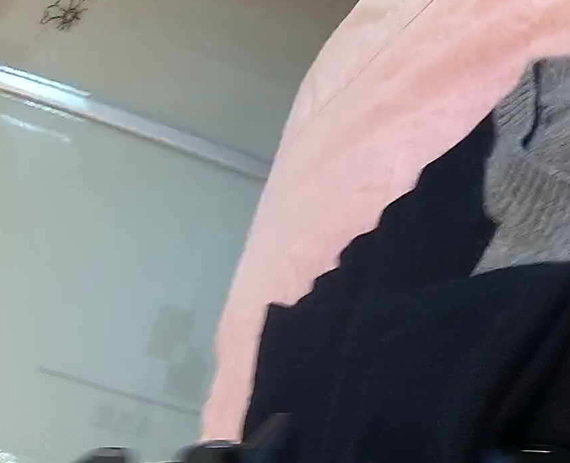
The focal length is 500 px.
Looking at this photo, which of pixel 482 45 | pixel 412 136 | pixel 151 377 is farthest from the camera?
pixel 151 377

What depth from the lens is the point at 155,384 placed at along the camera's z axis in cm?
77.2

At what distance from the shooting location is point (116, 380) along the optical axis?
29.62 inches

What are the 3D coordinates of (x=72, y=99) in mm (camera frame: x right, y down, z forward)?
(-413, -261, 882)

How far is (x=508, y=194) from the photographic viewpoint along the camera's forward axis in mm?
177

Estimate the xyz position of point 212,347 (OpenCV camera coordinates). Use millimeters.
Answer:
(-126, 190, 822)

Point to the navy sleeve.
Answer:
[416, 382]

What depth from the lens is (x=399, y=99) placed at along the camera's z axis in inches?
12.69

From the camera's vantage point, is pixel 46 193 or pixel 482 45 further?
pixel 46 193

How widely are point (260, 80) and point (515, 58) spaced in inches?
36.02

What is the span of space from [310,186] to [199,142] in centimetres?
54.3

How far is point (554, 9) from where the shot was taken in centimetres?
18.9

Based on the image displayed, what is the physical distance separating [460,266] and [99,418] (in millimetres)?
707

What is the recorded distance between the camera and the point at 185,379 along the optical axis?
79.0 cm

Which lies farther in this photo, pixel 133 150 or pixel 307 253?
pixel 133 150

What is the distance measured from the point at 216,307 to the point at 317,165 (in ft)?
1.52

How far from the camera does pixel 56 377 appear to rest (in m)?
0.72

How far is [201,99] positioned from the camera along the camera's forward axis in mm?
1000
